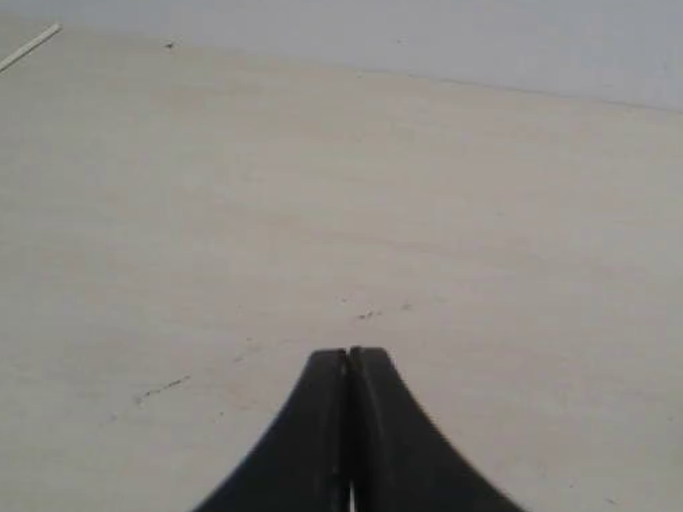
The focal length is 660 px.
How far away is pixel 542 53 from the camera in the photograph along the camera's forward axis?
62.4cm

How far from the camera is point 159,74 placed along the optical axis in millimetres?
621

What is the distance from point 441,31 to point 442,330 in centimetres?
35.7

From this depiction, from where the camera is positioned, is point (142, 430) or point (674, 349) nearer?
point (142, 430)

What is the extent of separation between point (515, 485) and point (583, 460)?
0.039 metres

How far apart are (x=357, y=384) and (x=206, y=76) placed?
574 millimetres

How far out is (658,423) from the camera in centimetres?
34.3

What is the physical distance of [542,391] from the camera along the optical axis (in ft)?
1.159

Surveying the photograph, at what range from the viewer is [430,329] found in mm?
382

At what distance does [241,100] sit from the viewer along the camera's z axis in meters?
0.592

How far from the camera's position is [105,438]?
0.310 m

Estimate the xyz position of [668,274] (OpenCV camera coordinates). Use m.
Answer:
(0.215, 0.012, 0.442)

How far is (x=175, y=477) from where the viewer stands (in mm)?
298

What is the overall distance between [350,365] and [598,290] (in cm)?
35.2

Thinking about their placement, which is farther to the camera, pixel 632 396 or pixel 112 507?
pixel 632 396

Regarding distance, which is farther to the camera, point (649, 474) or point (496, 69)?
point (496, 69)

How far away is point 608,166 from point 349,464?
1.672 feet

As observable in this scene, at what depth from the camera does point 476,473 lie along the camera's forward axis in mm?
79

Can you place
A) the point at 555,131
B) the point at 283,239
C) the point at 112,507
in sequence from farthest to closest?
the point at 555,131, the point at 283,239, the point at 112,507

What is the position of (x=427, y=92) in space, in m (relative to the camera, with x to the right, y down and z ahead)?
(0.084, -0.159, 0.637)

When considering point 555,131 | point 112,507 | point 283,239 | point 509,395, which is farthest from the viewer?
point 555,131

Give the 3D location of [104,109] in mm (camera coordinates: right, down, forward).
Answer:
(-201, -124, 559)

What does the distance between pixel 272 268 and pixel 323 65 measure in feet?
1.068
